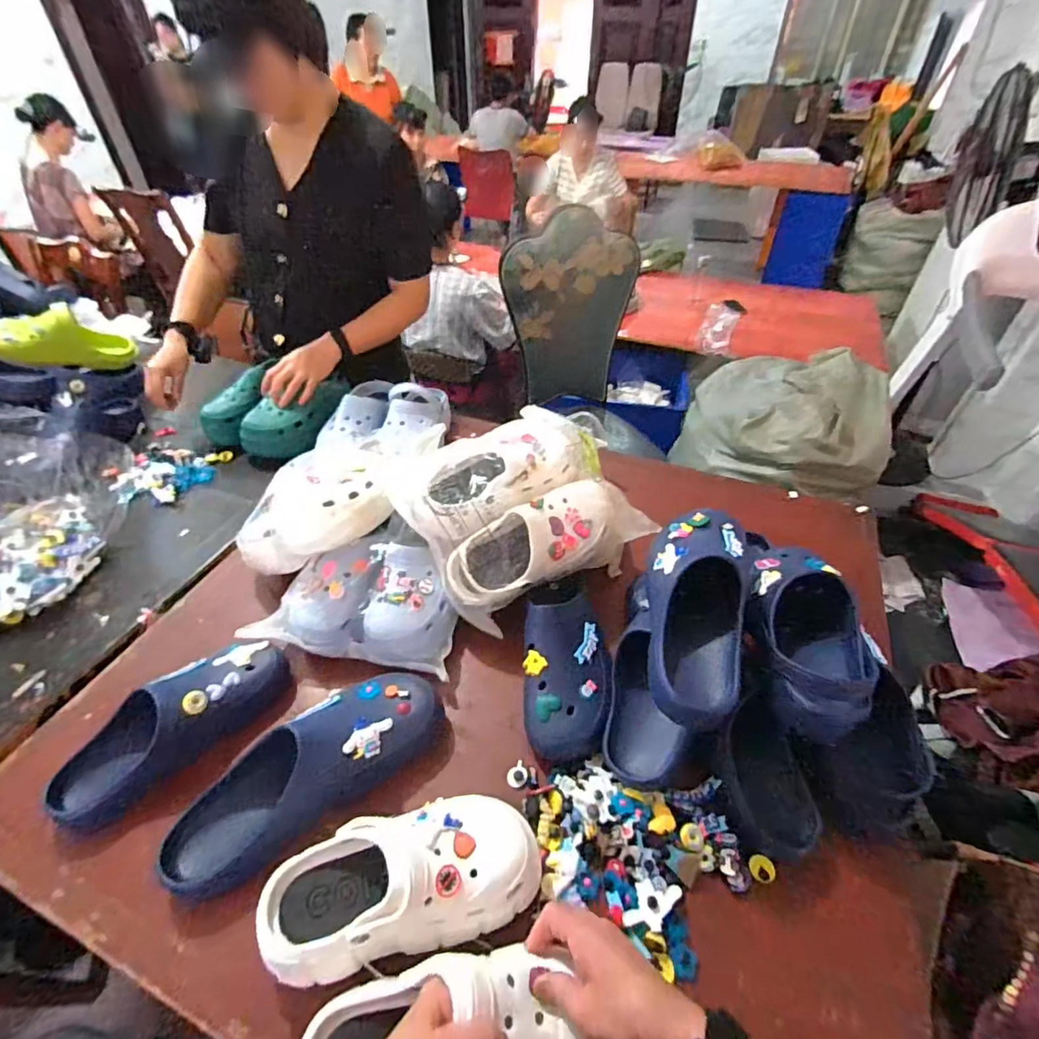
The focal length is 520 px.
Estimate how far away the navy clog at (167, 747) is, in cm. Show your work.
Endpoints: (47, 814), (279, 647)
True size ≈ 33.5 cm
Size in the image = √((279 − 47)² + (814 − 647)²) = 286 px
Depth = focal length × true size ÷ size in the image = 520 × 33.5 ÷ 286 = 60.9 cm
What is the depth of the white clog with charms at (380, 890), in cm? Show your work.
Endpoints: (255, 927), (537, 843)
True size ≈ 27.0 cm
Size in the image = √((537 − 255)² + (927 − 843)²) = 294 px
Depth = focal length × true size ÷ size in the image = 520 × 27.0 ÷ 294 = 47.8 cm
